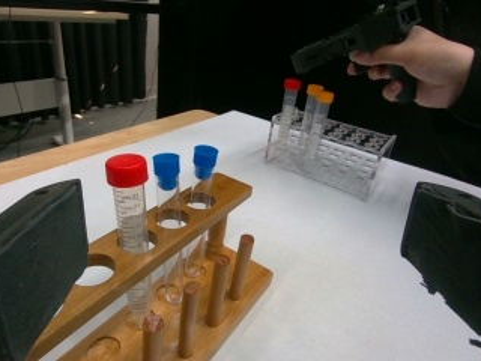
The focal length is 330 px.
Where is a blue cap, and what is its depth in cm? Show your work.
Pixel: (166, 160)
Opposite edges: (166, 154), (166, 190)
Apparent span = 190 − 154 = 36 px
Real span ≈ 2.2 cm
Distance from the camera = focal length × real span ÷ apparent span = 330 × 2.2 ÷ 36 = 20.2 cm
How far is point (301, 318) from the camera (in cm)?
25.5
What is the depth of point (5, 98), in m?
1.548
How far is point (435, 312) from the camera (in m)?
0.275
